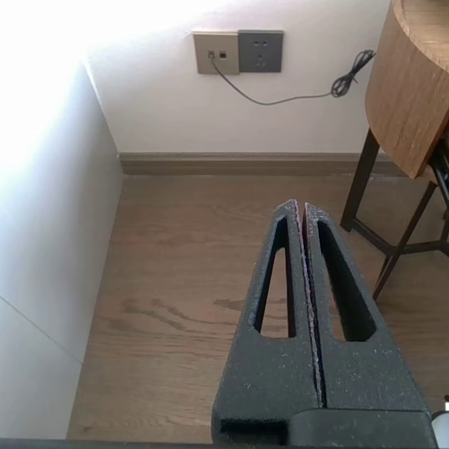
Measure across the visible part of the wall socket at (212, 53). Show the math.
Real size ≈ 8.5 cm
Endpoints: (196, 53), (238, 53)
Size in pixels = 238 - 196 = 42 px
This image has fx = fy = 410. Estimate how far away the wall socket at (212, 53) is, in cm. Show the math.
Distance = focal length · real size / size in pixels = 410 · 8.5 / 42 = 83.0 cm
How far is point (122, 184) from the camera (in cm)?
108.1
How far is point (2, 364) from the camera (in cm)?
56.4
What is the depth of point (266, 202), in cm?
105.9
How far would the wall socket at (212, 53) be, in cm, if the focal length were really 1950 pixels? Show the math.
Distance = focal length · real size / size in pixels = 1950 · 8.5 / 42 = 394.6 cm
